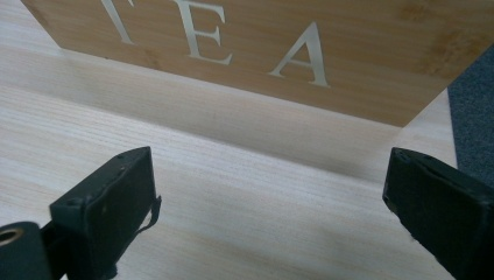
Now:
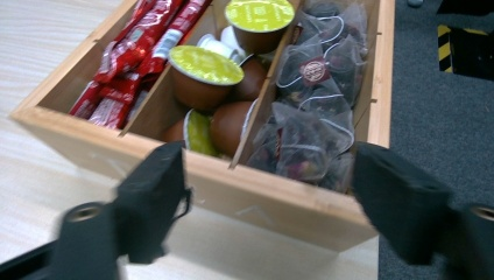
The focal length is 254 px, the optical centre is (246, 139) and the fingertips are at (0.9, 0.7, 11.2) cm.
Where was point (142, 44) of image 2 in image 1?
out of view
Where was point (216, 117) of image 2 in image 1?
out of view
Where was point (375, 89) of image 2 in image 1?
out of view
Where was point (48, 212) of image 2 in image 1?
[24, 94]
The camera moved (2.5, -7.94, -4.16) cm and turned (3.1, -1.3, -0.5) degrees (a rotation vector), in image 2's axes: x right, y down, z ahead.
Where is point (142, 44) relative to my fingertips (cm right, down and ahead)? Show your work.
In image 1: out of view, so can't triangulate
Depth ~ 19.6 cm
Right of the camera = (x - centre x) * depth / focal length = (142 - 246) * 19.6 / 254 = -8.0 cm
Down from the camera = (y - centre y) * depth / focal length = (44 - 139) * 19.6 / 254 = -7.3 cm
Offset = (right, down, depth) - fingertips = (-8.0, -7.3, 19.6) - (0.9, 0.7, 11.2) = (-8.9, -8.0, 8.4) cm
If I closed now, would that point be between the fingertips? no
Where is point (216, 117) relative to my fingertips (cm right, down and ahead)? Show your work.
In image 1: out of view, so can't triangulate
Depth ~ 18.7 cm
Right of the camera = (x - centre x) * depth / focal length = (216 - 246) * 18.7 / 254 = -2.2 cm
Down from the camera = (y - centre y) * depth / focal length = (117 - 139) * 18.7 / 254 = -1.6 cm
Offset = (right, down, depth) - fingertips = (-2.2, -1.6, 18.7) - (0.9, 0.7, 11.2) = (-3.1, -2.3, 7.5) cm
If I closed now, would that point be between the fingertips? no
